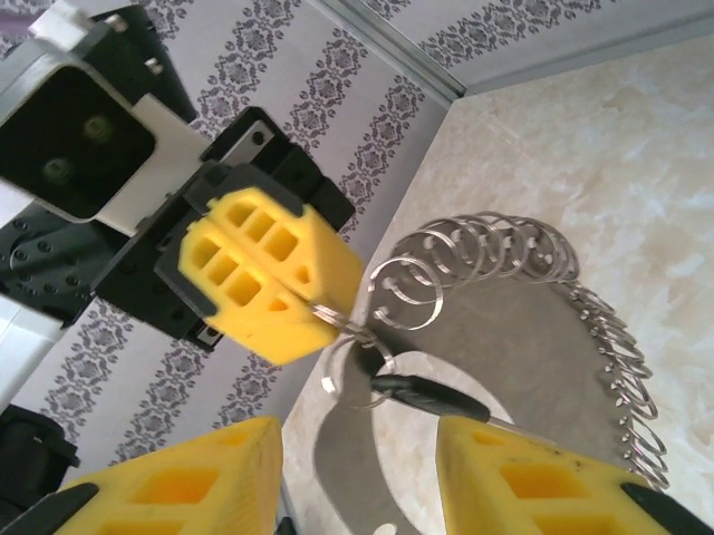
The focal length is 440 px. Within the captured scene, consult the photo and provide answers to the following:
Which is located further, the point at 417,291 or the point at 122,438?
the point at 122,438

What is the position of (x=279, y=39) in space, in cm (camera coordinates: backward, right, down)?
(-71.0, -12.7, -37.9)

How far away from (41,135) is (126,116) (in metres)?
0.026

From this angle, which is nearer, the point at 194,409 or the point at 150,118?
the point at 150,118

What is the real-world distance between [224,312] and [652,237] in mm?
362

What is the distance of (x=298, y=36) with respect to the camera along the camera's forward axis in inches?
28.33

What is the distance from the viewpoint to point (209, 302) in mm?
144

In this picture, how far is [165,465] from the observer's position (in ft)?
0.232

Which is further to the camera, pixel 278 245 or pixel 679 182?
pixel 679 182

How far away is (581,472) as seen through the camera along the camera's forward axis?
0.067m

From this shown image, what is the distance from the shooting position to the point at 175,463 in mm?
71

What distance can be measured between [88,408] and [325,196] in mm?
727

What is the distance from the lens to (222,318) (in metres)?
0.140

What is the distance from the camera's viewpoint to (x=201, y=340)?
0.209 m

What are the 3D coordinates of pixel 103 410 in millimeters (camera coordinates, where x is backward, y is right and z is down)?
(-735, -430, 235)

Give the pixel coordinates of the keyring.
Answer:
[518, 247]

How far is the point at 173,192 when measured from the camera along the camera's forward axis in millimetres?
185

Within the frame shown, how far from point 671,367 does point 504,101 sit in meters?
0.460

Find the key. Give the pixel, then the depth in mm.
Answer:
(431, 397), 124 mm
